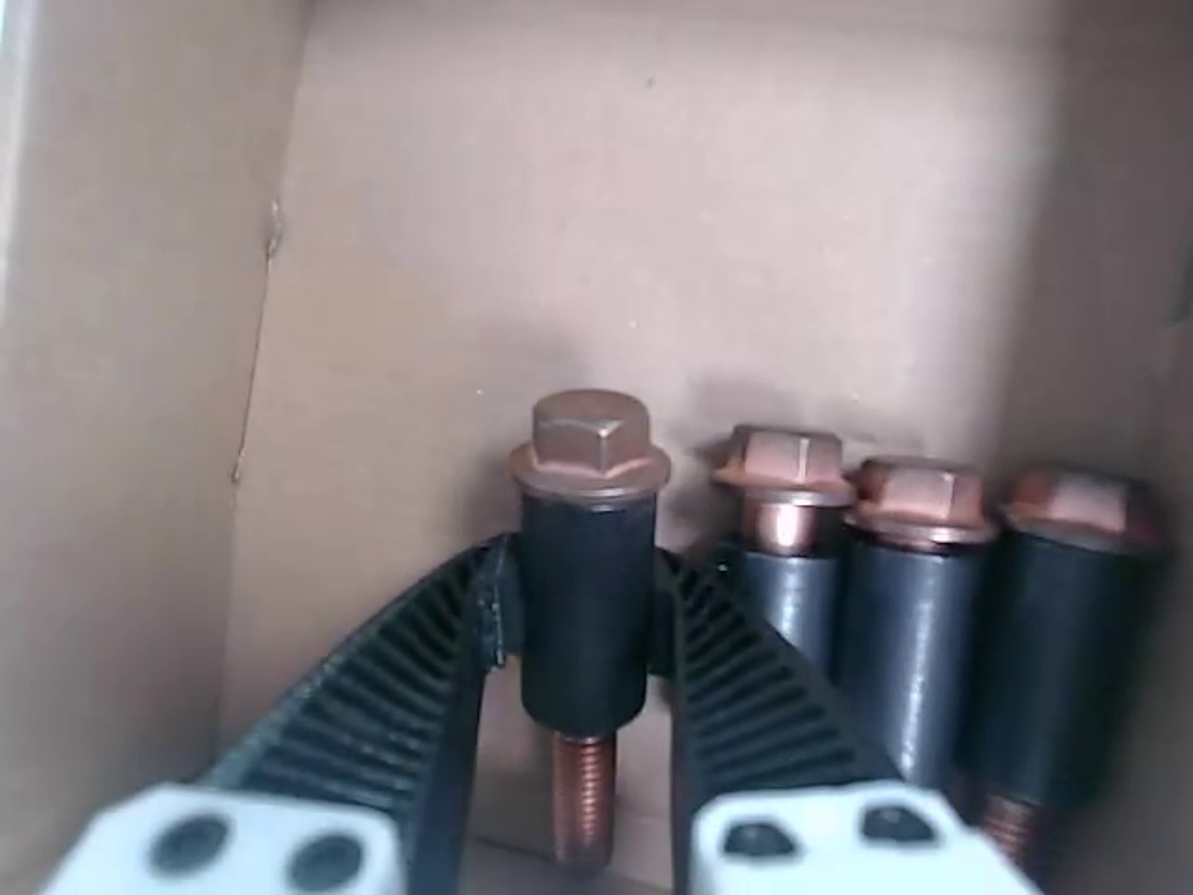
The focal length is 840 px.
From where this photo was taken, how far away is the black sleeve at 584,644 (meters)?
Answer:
0.121 m.
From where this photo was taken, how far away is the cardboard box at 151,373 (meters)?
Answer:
0.131 m.
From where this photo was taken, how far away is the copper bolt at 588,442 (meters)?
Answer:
0.113 m.
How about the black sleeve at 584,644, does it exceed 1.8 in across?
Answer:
No.
